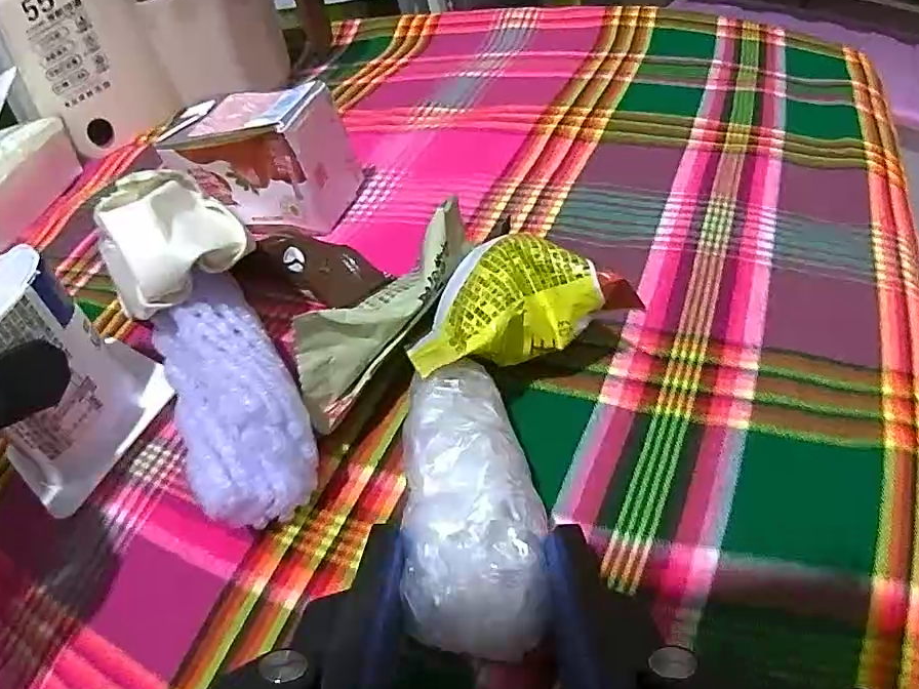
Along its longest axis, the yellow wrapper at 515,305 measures 0.049 m.
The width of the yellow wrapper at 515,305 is 0.031 m.
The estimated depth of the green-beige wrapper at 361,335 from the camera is 0.164 m.
